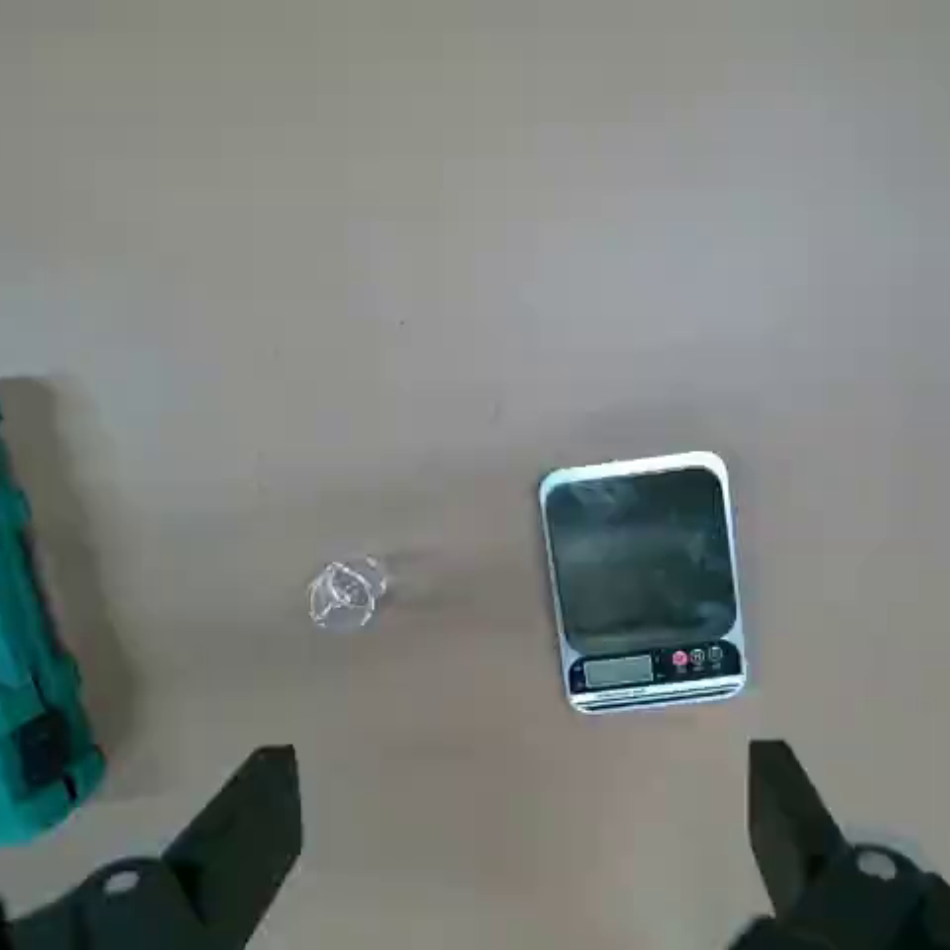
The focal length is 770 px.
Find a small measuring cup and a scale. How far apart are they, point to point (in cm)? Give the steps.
Small measuring cup: at (345, 592), depth ≈ 62.2 cm
Scale: at (644, 563), depth ≈ 59.6 cm
Gap in the image plane ≈ 24.2 cm
Depth gap = 62.2 − 59.6 = 2.6 cm
Distance = √(gap in the image plane² + depth gap²) = √(24.2² + 2.6²) = 24.3 cm
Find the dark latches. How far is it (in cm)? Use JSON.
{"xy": [44, 749], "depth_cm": 57.7}
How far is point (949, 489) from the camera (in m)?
0.61
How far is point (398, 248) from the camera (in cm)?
58.4
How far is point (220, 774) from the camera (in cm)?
64.7
